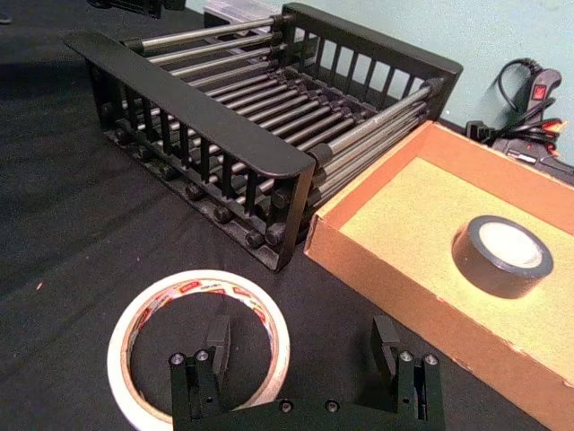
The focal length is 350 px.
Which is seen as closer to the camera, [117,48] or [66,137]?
[117,48]

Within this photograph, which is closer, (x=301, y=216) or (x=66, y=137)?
(x=301, y=216)

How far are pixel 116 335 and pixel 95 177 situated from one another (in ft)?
0.492

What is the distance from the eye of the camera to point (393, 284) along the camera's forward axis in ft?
0.686

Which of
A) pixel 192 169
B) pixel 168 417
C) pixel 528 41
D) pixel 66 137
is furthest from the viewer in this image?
pixel 528 41

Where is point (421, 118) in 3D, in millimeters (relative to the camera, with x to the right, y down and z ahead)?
(126, -98, 335)

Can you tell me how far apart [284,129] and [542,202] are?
0.246 meters

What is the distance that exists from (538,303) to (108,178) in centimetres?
33.4

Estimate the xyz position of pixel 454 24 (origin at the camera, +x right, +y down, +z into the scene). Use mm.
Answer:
(187, -223, 397)

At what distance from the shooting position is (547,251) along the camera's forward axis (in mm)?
248

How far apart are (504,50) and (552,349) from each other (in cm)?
31.6

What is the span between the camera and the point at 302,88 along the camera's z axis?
417 mm

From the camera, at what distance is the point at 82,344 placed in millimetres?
183

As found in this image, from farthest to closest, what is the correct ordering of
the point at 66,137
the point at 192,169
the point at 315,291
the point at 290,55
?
the point at 290,55 > the point at 66,137 > the point at 192,169 > the point at 315,291

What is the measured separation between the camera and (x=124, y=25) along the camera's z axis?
532 mm

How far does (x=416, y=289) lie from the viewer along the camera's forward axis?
0.199 metres

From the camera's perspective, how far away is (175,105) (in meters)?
0.201

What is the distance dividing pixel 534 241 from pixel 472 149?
4.50 inches

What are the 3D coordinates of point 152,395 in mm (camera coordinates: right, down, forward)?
(-67, 85, 171)

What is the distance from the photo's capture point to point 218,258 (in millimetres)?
237

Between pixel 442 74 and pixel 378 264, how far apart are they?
0.722 feet

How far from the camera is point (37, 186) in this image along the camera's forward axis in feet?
0.856

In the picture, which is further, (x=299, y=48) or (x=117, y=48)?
(x=299, y=48)
